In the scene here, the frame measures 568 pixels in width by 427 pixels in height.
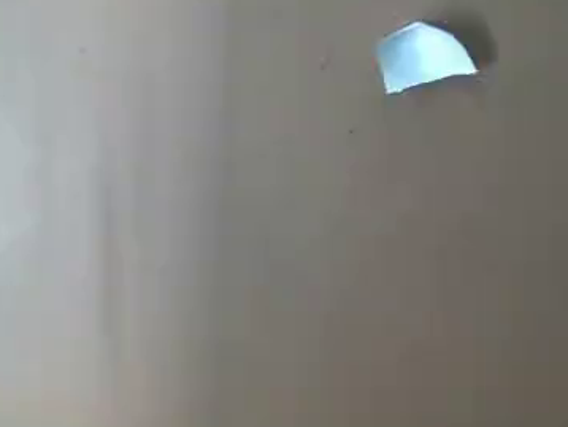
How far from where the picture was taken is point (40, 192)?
0.528 m

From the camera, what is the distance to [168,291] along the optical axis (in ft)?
1.781

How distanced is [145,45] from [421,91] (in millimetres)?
220

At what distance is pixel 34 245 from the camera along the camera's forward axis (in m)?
0.539

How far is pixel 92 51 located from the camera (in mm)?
498

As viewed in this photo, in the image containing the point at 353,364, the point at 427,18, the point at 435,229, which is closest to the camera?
the point at 427,18

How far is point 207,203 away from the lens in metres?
0.522

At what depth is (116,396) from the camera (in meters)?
0.570

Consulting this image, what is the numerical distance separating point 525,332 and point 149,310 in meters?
0.336

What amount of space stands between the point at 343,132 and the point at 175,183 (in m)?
0.146

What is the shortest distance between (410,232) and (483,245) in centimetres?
6.3

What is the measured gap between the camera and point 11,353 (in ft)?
1.855

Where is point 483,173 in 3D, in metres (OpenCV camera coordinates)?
(0.163, -0.032, 0.504)

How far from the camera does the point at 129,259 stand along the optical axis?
1.765ft

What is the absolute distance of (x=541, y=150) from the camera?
0.497 metres

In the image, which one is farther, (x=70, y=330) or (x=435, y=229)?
(x=70, y=330)

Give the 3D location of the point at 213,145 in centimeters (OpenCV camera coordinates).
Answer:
(-5.7, -5.5, 51.0)

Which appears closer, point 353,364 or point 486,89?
point 486,89

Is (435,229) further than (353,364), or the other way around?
(353,364)

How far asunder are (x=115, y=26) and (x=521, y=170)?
34.4cm

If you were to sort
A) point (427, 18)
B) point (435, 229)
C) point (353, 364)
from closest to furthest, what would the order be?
point (427, 18)
point (435, 229)
point (353, 364)

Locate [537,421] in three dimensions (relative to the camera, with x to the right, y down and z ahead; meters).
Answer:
(0.237, 0.195, 0.555)

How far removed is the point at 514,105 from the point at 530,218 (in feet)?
0.310
